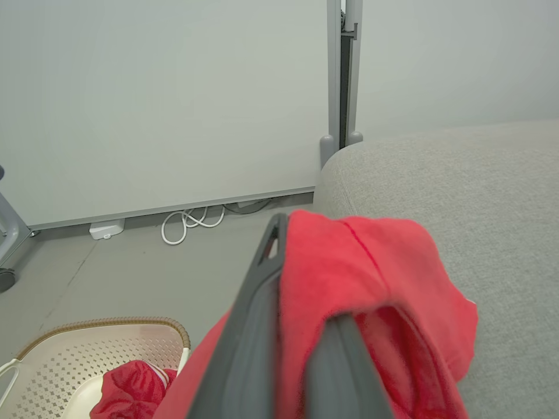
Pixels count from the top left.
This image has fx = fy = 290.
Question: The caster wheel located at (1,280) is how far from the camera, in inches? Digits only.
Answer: 30.5

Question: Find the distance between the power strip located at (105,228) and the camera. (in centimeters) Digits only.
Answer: 91.4

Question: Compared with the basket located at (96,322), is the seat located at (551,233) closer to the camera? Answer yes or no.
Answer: Yes.

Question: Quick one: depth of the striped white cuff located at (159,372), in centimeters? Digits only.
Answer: 50.1

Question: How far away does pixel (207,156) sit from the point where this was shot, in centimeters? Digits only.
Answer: 78.8

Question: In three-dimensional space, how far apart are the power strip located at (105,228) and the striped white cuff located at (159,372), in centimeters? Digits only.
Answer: 58.0

